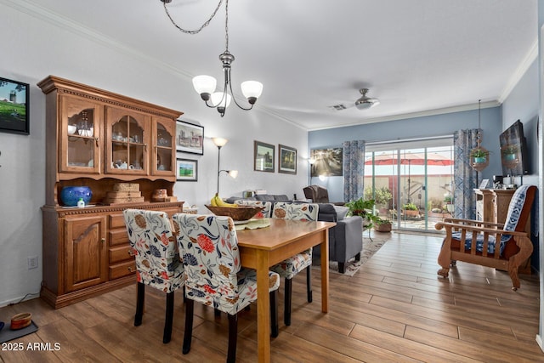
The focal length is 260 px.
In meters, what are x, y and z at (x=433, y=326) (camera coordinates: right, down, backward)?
(1.26, 1.13, -2.05)

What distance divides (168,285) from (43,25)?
9.17ft

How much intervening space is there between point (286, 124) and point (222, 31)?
3801 millimetres

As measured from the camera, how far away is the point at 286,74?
3.96m

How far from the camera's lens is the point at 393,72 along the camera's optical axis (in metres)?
3.89

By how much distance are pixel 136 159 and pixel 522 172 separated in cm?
496

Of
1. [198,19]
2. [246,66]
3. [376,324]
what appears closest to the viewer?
[376,324]

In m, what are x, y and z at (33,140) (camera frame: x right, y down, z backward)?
(-2.26, -0.39, -2.49)

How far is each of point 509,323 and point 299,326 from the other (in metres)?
1.68

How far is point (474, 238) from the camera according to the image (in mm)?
2951

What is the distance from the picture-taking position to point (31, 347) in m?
1.78

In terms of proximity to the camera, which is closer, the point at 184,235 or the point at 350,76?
the point at 184,235

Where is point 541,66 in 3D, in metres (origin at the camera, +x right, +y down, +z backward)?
(1.92, -0.82, -1.87)

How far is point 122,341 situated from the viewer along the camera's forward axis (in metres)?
1.83

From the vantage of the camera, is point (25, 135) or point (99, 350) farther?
point (25, 135)

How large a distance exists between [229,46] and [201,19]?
533mm

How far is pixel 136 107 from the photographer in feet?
9.62

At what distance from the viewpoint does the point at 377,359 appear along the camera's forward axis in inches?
65.3

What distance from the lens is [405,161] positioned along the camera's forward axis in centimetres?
635

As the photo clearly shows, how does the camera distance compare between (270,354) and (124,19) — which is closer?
(270,354)

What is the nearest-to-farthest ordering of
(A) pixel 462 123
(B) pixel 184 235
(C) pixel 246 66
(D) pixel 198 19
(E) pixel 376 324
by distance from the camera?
(B) pixel 184 235
(E) pixel 376 324
(D) pixel 198 19
(C) pixel 246 66
(A) pixel 462 123

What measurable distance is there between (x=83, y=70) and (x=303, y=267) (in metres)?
3.07

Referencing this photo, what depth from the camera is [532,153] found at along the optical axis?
11.4ft
